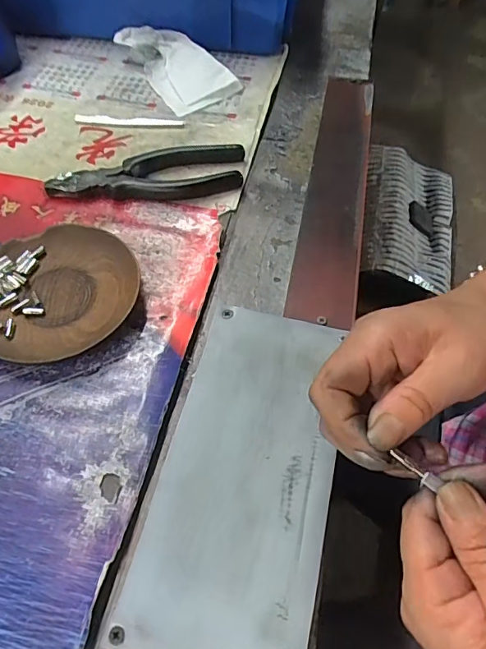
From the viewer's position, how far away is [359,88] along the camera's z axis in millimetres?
484

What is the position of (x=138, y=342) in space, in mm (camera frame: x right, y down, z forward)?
(-70, 12, 313)

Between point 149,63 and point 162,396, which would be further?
point 149,63

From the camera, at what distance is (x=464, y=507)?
7.84 inches

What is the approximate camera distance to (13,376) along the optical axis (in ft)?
0.973

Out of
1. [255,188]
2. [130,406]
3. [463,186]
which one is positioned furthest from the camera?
[463,186]

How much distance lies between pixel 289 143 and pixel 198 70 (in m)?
0.132

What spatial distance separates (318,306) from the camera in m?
0.334

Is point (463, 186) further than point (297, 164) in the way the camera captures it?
Yes

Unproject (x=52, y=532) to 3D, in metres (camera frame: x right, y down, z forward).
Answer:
(-0.101, 0.111, 0.248)

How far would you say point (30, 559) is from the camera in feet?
0.793

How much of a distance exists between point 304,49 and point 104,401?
1.509ft

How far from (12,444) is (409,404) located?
0.223m

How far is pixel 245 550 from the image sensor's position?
0.240m

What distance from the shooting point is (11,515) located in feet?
0.830

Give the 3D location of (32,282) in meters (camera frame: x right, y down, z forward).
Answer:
(-0.151, -0.030, 0.333)

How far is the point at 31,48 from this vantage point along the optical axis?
1.661 feet

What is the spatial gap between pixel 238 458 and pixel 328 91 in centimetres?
40.0

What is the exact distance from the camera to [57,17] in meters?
0.503

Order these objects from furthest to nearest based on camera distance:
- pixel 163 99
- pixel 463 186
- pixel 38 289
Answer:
pixel 463 186
pixel 163 99
pixel 38 289

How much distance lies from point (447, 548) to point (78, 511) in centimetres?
18.7

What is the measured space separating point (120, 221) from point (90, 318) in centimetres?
9.9

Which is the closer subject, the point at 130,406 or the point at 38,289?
the point at 130,406
